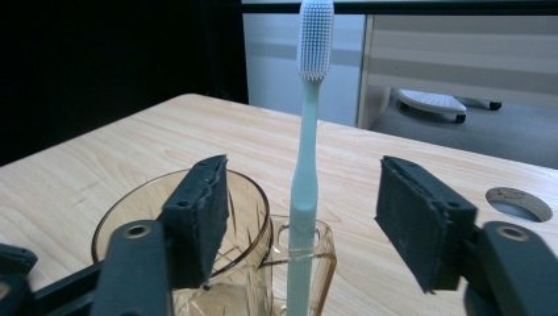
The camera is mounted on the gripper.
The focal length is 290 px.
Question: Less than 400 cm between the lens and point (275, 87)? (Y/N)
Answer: Y

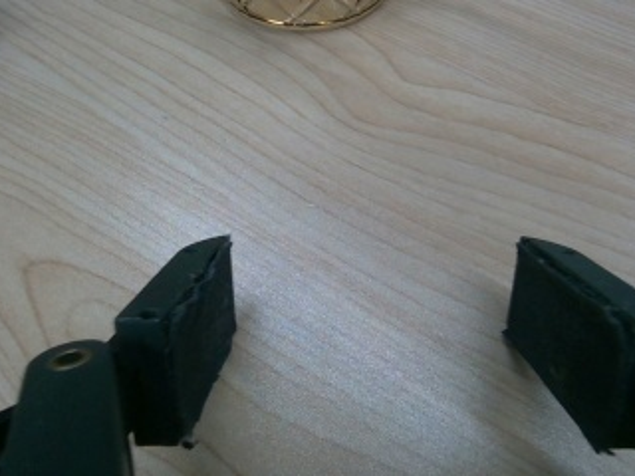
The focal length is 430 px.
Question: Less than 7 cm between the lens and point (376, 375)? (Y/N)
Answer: N

